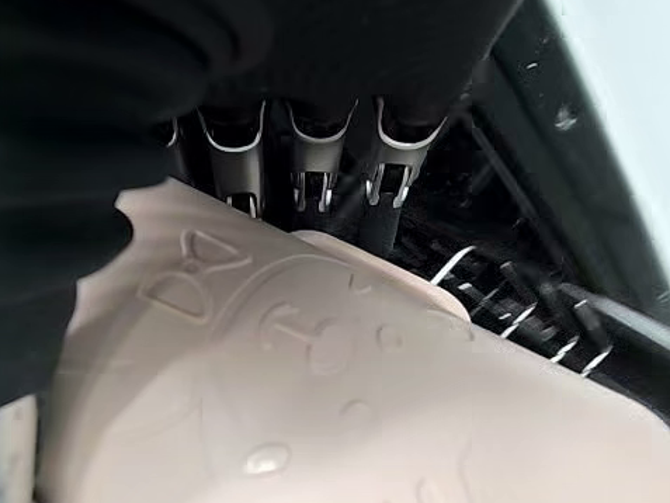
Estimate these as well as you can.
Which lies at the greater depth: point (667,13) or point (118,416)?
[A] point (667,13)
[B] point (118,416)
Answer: [A] point (667,13)
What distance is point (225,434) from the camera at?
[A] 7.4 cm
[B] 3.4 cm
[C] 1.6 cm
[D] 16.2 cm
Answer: [A] 7.4 cm
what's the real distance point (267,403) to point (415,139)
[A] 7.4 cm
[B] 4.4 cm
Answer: [A] 7.4 cm
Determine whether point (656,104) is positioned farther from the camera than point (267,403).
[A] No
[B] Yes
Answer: [B] Yes
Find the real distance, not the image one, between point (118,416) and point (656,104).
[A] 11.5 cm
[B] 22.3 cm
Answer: [B] 22.3 cm
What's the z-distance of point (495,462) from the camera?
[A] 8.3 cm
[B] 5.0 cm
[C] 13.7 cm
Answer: [A] 8.3 cm
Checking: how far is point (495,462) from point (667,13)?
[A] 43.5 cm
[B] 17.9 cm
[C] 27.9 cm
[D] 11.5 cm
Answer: [B] 17.9 cm
